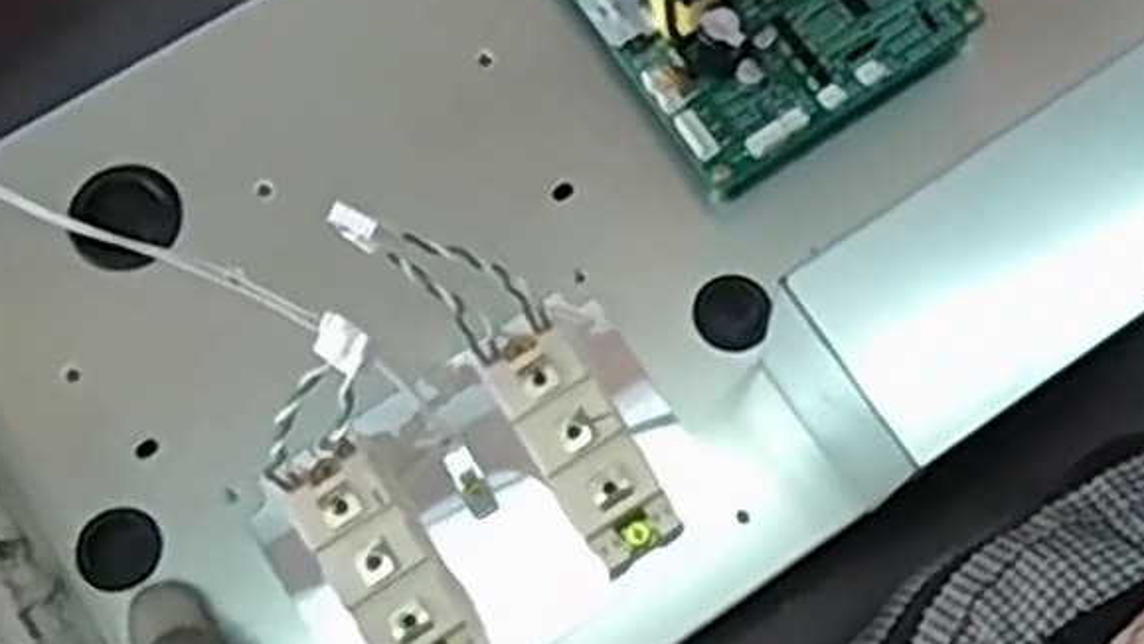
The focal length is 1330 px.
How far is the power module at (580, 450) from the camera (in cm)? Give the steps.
Edges: (512, 338), (645, 554)
Actual size ≈ 9.1 cm
Size in pixels = √((645 - 512)² + (554 - 338)²) = 254 px
Depth = focal length × actual size / size in pixels = 1330 × 9.1 / 254 = 47.6 cm
